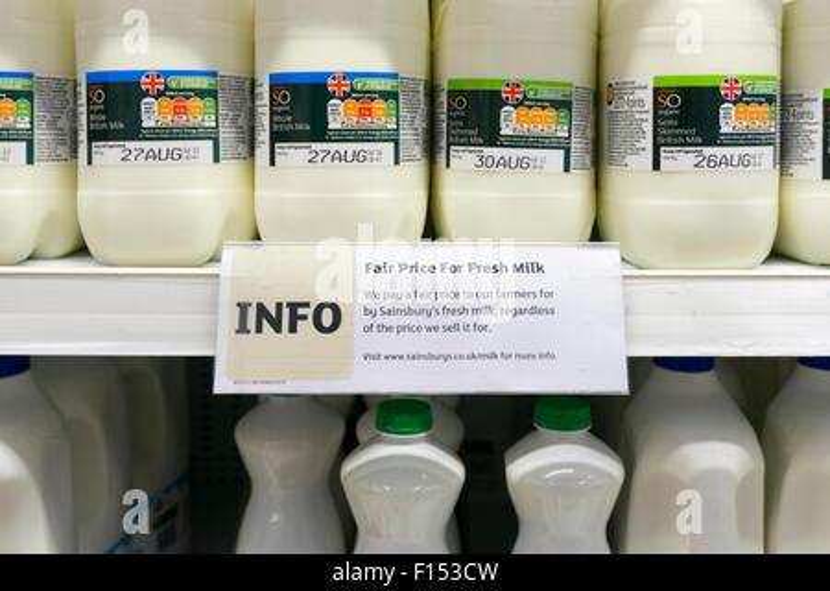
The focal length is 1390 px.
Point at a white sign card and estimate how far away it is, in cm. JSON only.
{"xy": [423, 320], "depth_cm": 90.1}
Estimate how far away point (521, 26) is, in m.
0.958
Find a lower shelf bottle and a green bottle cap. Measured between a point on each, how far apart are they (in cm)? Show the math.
Lower shelf bottle: at (690, 466), depth ≈ 99.0 cm
Green bottle cap: at (404, 418), depth ≈ 96.6 cm
Difference across the image ≈ 20.7 cm
Depth difference = 99.0 - 96.6 = 2.4 cm
Straight-line distance = √(difference across the image² + depth difference²) = √(20.7² + 2.4²) = 20.8 cm
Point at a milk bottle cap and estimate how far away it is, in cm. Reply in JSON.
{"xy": [561, 412], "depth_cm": 97.5}
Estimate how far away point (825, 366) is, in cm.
101.8
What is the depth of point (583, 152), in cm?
97.6
